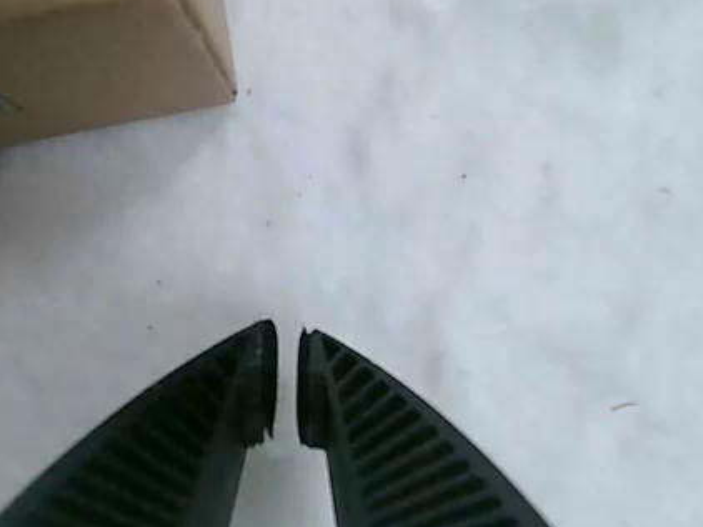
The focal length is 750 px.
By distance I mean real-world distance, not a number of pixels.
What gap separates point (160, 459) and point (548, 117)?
11.4cm

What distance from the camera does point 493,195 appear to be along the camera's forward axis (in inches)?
6.59

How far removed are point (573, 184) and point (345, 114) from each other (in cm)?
5.3

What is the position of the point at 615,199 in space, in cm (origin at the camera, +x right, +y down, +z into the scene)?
(5.8, -1.4, 16.7)

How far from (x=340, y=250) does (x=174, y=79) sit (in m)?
0.051

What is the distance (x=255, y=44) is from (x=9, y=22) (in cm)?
7.8

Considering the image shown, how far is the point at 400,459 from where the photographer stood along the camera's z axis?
0.343 feet

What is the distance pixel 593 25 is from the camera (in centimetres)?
17.2

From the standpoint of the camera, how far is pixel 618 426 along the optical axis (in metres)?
0.161

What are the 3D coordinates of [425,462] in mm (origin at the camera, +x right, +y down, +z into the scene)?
(10, 27, 103)

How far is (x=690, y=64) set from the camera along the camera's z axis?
0.559 ft

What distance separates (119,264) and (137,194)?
0.016 metres

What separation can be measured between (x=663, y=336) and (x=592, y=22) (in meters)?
0.071

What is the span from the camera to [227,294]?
16.7 cm

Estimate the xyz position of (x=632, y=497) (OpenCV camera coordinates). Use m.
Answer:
(0.059, 0.049, 0.160)

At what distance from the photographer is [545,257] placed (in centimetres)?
16.5

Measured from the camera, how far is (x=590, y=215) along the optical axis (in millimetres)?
166

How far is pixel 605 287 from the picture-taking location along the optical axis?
16.4cm
